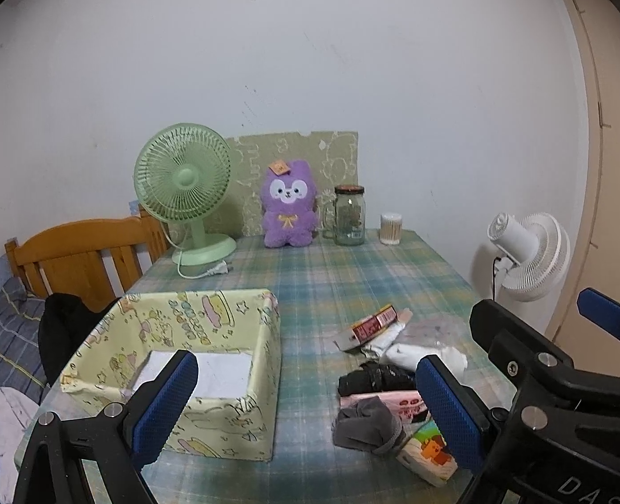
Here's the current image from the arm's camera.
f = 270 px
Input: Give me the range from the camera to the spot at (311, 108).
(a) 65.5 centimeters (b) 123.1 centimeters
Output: (a) 65.5 centimeters
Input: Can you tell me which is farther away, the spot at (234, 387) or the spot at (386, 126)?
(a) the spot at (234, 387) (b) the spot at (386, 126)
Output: (b) the spot at (386, 126)
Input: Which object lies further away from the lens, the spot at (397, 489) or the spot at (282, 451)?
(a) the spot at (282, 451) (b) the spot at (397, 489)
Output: (a) the spot at (282, 451)
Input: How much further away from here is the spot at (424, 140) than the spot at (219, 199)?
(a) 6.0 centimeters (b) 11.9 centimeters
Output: (b) 11.9 centimeters
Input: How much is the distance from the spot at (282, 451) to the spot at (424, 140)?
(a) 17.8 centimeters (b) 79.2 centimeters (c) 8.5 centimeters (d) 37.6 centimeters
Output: (b) 79.2 centimeters
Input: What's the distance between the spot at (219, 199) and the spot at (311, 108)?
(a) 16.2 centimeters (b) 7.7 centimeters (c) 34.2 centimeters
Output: (c) 34.2 centimeters
